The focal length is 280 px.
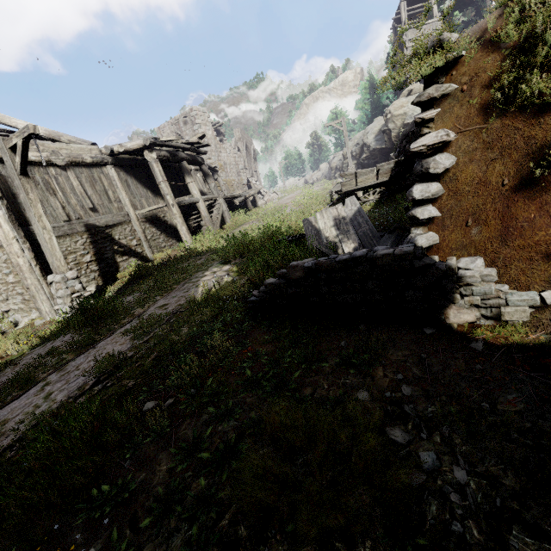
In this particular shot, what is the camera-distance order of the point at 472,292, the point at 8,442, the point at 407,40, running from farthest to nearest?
the point at 407,40
the point at 8,442
the point at 472,292

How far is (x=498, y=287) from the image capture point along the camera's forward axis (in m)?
2.89

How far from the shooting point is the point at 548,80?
253 cm

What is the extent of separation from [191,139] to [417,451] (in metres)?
15.0

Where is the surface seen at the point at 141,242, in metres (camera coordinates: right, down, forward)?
(-6.16, -1.53, 12.68)

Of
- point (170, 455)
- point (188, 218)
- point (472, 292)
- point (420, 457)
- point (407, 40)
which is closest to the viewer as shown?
point (420, 457)

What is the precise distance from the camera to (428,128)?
3.18 metres

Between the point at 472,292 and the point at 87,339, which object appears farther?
the point at 87,339

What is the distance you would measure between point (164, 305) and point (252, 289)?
208cm

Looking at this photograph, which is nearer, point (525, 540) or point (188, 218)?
point (525, 540)

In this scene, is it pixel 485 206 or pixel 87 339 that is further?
pixel 87 339

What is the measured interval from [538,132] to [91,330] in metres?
7.58

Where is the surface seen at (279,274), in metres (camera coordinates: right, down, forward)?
(0.06, -0.02, 4.25)

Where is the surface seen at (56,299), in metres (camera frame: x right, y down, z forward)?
(-6.15, 0.66, 7.73)

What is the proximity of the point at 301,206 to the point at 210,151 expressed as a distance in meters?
18.0

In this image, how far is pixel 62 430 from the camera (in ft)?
9.53

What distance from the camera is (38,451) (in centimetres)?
255

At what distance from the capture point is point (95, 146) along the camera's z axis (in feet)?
38.4

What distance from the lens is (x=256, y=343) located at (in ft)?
12.8

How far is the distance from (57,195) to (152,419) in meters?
10.3

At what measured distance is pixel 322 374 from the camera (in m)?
2.97

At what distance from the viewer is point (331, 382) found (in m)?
2.84

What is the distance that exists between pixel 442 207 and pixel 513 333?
151cm
